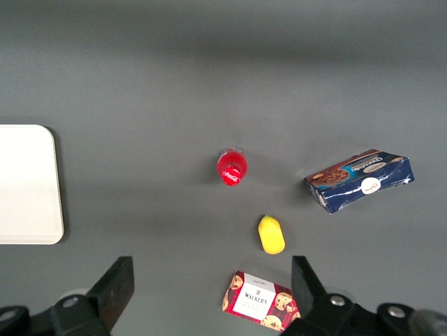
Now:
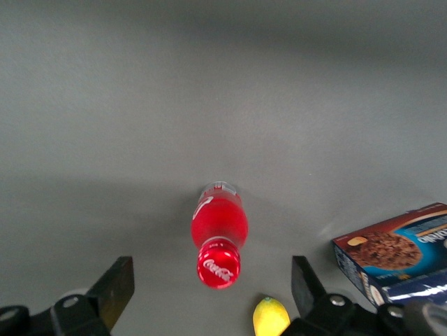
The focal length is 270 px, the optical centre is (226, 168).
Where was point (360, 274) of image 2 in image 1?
[315, 191]
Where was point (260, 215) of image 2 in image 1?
[258, 165]
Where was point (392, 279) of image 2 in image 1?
[328, 188]
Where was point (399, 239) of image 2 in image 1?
[341, 171]
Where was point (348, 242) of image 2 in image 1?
[313, 177]
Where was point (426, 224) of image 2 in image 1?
[358, 161]
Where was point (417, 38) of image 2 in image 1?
[349, 45]
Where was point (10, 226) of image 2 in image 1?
[110, 183]
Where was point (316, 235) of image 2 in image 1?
[294, 175]
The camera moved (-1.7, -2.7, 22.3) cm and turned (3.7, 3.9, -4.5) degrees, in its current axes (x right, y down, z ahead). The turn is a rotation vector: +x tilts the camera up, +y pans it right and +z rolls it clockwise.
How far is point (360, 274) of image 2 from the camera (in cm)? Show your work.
Same point in image 1: (315, 191)
Lens distortion: small
Without the rotation = (315, 191) rotated by (-3.7, -3.9, 4.5) degrees = (293, 214)
Disparity in x = 293 - 360 = -67 px
Pixels from centre = 293 - 226 = 67 px
Depth = (focal length · move right - pixels from centre · move ahead) / disparity = (270 · (-1.7) - 67 · 22.3) / (-67) = (-459 - 1494.1) / (-67) = -1953.1 / (-67) = 29.2 cm
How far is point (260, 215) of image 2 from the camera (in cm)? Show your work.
Same point in image 1: (258, 165)
Lens distortion: small
Without the rotation = (258, 165) rotated by (-3.7, -3.9, 4.5) degrees = (239, 184)
Disparity in y = 184 - 215 = -31 px
Pixels from centre = 184 - 168 = 16 px
Depth = (focal length · move down - pixels from centre · move ahead) / disparity = (270 · (-2.7) - 16 · 22.3) / (-31) = (-729 - 356.8) / (-31) = -1085.8 / (-31) = 35.0 cm
